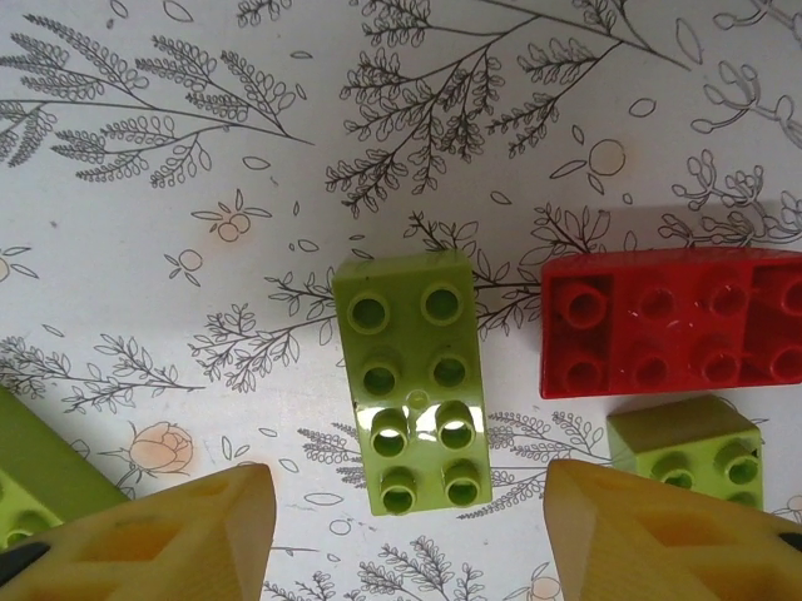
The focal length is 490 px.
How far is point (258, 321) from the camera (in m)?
0.131
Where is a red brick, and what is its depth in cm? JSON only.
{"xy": [671, 323], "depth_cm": 11.1}
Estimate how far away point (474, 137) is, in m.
0.119
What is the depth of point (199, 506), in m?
0.073
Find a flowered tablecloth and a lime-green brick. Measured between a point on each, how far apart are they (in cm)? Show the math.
Flowered tablecloth: pixel (152, 251), depth ≈ 12.6 cm
Lime-green brick: pixel (412, 382), depth ≈ 11.5 cm
Difference in the image plane ≈ 7.4 cm
Depth difference = 12.6 - 11.5 = 1.1 cm
Straight-line distance = √(difference in the image plane² + depth difference²) = √(7.4² + 1.1²) = 7.5 cm
